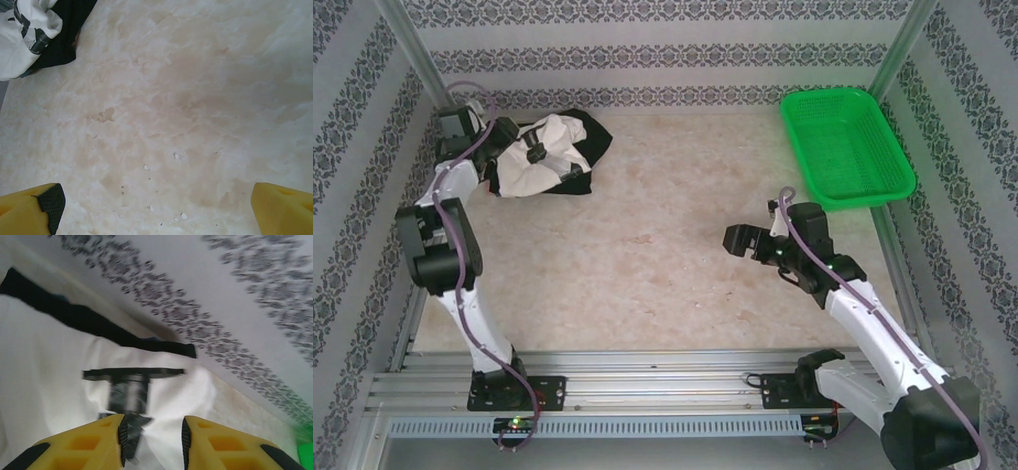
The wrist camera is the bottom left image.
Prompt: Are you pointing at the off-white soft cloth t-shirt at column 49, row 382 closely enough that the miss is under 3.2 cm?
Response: no

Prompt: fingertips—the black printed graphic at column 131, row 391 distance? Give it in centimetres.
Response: 8.8 cm

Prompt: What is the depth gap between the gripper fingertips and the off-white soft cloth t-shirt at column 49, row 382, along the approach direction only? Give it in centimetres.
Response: 5.0 cm

